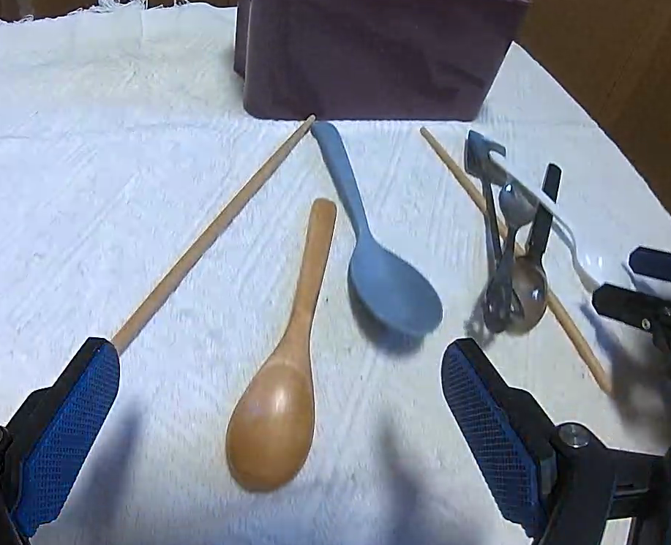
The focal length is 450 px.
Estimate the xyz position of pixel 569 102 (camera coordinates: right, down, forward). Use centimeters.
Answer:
(24.4, -16.3, 39.2)

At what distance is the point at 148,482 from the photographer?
0.135 m

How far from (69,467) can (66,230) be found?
142 mm

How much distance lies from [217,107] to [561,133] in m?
0.287

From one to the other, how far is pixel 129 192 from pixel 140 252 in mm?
39

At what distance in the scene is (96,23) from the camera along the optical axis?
294mm

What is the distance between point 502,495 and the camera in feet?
0.261

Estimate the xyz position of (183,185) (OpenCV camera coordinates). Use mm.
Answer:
(-77, -44, 217)

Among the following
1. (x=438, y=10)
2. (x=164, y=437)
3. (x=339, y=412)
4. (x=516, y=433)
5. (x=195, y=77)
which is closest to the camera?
(x=516, y=433)

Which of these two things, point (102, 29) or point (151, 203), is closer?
point (151, 203)

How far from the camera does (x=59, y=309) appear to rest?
0.531ft

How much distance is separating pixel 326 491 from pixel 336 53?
8.64 inches

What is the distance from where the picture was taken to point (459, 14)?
232 millimetres

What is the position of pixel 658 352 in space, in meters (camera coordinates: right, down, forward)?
(0.203, 0.056, 0.226)

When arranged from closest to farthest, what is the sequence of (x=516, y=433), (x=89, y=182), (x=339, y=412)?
(x=516, y=433)
(x=339, y=412)
(x=89, y=182)

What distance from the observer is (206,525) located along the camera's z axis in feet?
0.434

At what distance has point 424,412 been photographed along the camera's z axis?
0.582ft

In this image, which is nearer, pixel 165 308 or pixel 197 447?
pixel 197 447

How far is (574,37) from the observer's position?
69.0 centimetres

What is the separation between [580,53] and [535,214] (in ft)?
2.253

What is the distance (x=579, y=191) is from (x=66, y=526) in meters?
0.360

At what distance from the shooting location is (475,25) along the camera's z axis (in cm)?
24.2

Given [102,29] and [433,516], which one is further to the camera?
[102,29]
